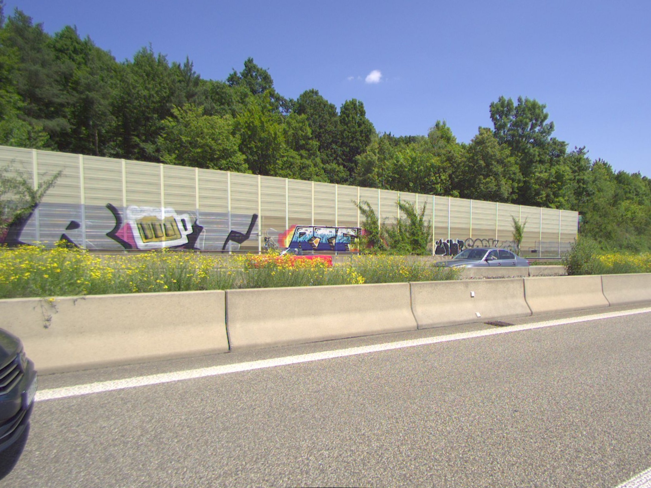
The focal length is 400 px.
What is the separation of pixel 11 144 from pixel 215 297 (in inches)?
880

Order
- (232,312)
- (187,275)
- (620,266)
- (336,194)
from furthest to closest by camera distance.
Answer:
(336,194) → (620,266) → (187,275) → (232,312)

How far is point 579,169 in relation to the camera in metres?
56.7

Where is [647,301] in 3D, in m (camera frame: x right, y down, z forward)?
(9.23, 1.58, 11.29)

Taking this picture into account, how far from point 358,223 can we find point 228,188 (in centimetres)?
1032

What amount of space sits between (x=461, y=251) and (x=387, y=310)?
3243cm

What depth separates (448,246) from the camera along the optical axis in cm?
3602

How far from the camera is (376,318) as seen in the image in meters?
7.04

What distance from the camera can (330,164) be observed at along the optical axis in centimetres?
4174

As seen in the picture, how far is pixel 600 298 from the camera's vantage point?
10833mm

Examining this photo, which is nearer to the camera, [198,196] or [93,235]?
[93,235]

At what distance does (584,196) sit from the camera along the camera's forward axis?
57012 mm

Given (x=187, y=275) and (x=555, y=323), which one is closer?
(x=187, y=275)

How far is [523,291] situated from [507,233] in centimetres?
3490

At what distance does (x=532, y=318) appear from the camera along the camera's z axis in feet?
27.3

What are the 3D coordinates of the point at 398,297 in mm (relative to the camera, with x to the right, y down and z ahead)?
(1358, 946, 7373)

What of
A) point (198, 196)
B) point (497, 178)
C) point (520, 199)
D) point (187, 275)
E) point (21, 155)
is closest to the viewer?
point (187, 275)

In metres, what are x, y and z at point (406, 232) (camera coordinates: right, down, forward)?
(6.75, -0.97, 33.45)

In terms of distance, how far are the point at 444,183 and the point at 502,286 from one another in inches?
1563

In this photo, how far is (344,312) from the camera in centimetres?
672

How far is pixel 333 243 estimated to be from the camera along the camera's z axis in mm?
29904

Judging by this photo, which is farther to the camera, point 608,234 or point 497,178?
point 608,234

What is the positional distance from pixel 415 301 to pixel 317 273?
193 cm
